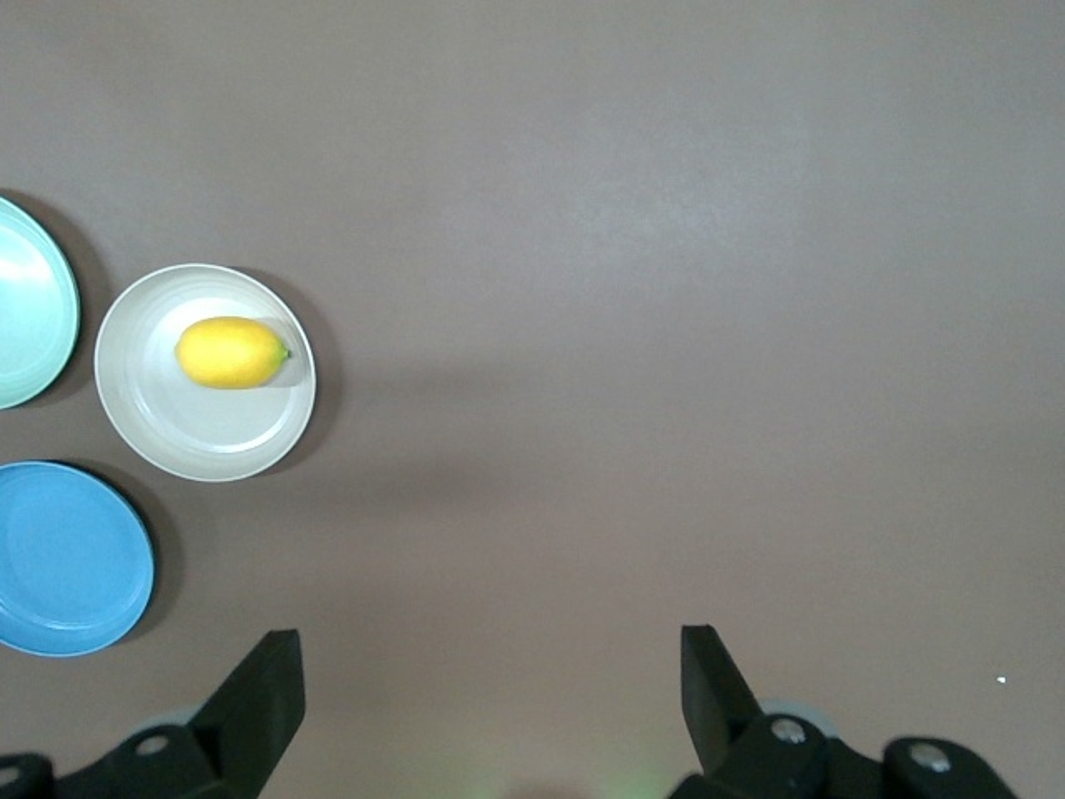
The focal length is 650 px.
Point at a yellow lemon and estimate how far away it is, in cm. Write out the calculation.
Location: (233, 353)
Edge pixels: (232, 317), (232, 388)
Apparent size = 388 - 317 = 71 px
Actual size ≈ 6.0 cm
Depth = focal length * actual size / apparent size = 650 * 6.0 / 71 = 54.9 cm
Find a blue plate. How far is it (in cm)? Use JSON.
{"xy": [67, 558], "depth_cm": 62.9}
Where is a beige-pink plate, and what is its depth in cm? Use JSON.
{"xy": [208, 436], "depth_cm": 60.9}
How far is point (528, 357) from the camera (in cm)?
59.8
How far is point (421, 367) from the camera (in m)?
0.60
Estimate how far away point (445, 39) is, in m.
0.55
